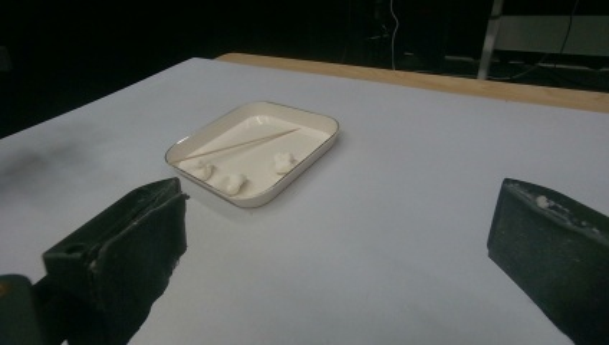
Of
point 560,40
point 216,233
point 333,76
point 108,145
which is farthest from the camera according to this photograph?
point 560,40

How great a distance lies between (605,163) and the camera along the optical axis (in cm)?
25.8

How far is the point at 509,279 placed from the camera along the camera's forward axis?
0.628 feet

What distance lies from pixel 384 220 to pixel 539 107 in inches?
9.65

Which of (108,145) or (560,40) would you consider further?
(560,40)

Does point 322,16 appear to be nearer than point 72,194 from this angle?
No

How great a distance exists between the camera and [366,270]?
211 millimetres

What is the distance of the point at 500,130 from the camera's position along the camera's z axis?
1.035 ft

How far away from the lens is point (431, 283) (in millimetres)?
197

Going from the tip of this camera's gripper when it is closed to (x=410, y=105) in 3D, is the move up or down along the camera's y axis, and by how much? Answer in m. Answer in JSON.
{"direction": "up", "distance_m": 0.088}

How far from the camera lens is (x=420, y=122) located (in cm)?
34.9

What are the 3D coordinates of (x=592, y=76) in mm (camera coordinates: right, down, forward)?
(1503, -497, 1618)

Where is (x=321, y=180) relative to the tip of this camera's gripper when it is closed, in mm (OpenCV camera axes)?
(7, 1, 181)

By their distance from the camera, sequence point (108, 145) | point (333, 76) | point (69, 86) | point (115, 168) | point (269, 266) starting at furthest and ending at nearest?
point (69, 86)
point (333, 76)
point (108, 145)
point (115, 168)
point (269, 266)

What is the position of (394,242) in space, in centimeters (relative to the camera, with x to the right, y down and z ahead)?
(6.5, 5.1, 22.6)

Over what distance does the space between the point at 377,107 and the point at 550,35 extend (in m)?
1.438

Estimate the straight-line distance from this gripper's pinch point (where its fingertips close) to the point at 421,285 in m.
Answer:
0.126

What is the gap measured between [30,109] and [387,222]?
0.830m

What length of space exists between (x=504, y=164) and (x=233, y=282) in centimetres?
24.9

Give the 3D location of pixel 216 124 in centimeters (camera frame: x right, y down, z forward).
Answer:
(-10.7, -5.8, 37.9)

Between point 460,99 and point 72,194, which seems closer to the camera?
point 72,194

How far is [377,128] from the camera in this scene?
351mm

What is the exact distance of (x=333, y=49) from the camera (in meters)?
1.626

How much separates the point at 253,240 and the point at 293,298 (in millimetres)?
61

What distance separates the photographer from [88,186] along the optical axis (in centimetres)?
34.1

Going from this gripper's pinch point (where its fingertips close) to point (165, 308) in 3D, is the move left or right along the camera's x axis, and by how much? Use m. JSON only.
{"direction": "left", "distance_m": 0.102}

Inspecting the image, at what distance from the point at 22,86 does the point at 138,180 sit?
0.588 metres
